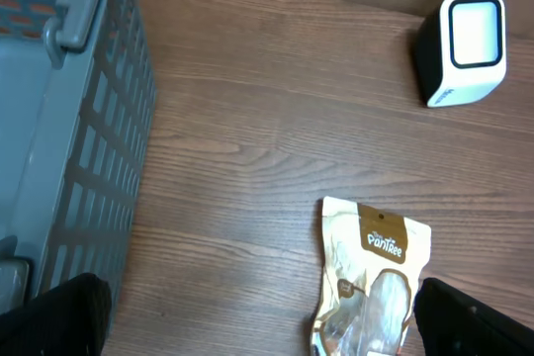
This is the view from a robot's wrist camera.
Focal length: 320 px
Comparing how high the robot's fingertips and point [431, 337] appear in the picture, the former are higher.
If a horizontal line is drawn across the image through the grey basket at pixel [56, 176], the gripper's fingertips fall below it.
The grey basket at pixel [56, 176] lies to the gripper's left.
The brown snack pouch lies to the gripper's right.
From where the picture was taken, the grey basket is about 0.150 m away.
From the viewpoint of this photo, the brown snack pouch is 0.372 m away.
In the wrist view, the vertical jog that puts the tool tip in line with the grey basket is 0.007 m up.
